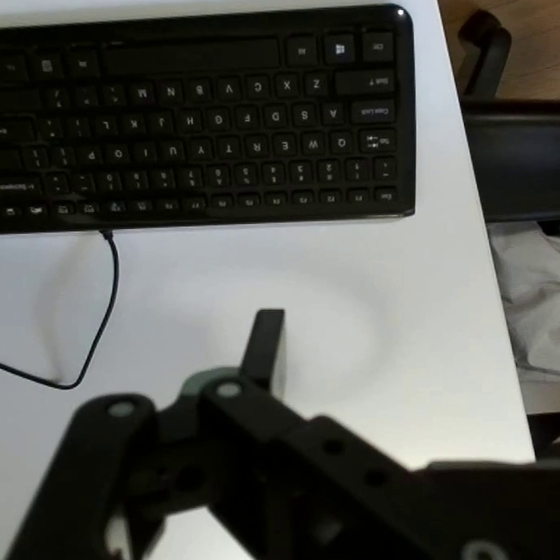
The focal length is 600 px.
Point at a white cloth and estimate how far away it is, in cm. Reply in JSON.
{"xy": [558, 290], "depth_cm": 64.8}
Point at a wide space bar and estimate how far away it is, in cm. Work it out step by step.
Position in the image: (244, 54)
Edges: (105, 61), (277, 52)
Size in pixels = √((277 − 105)² + (61 − 52)²) = 172 px
Actual size ≈ 11.1 cm
Depth = focal length × actual size ÷ size in pixels = 600 × 11.1 ÷ 172 = 38.7 cm
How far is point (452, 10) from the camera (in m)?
1.033
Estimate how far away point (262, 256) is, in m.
0.454
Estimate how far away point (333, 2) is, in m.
0.376
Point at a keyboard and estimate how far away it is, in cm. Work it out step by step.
Position in the image: (222, 119)
Edges: (103, 23), (112, 228)
Size in pixels = √((112 − 103)² + (228 − 23)²) = 205 px
Actual size ≈ 13.7 cm
Depth = focal length × actual size ÷ size in pixels = 600 × 13.7 ÷ 205 = 40.1 cm
